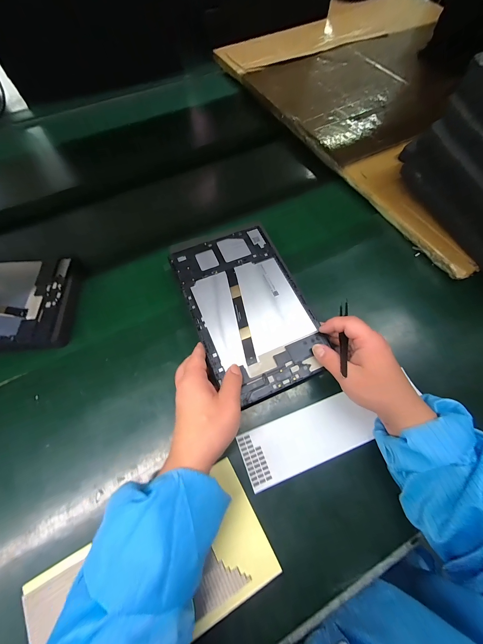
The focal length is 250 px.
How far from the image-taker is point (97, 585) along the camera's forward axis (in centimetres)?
17.9

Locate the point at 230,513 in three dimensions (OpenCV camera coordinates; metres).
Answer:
(-0.012, 0.214, 0.284)

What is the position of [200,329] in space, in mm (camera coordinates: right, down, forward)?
(-53, 10, 332)

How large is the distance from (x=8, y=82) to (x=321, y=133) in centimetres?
74.2

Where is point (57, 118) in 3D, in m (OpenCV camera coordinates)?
(-0.507, -0.560, 0.702)

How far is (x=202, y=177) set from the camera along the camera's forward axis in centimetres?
93.5

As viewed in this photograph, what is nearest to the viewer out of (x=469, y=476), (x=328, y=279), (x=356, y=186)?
(x=469, y=476)

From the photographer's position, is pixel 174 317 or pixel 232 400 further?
pixel 174 317

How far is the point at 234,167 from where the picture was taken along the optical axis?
0.90 metres

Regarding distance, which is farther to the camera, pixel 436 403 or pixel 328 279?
pixel 328 279

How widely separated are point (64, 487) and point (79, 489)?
17 millimetres

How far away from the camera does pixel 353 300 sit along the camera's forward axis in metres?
0.41

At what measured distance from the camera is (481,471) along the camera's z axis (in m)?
0.23

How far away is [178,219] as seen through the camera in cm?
101.3

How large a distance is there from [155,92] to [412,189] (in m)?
0.77

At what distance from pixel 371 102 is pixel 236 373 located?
718 millimetres

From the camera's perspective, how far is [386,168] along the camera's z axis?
1.585 feet

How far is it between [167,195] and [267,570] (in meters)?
1.05

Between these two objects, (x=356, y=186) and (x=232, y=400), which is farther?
(x=356, y=186)

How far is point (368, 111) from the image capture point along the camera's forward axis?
1.898 ft

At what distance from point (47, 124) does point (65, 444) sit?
854 millimetres

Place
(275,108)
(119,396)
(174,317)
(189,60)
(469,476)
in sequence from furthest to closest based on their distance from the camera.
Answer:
(189,60) → (275,108) → (174,317) → (119,396) → (469,476)

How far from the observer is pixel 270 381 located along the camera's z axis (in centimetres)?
30.6
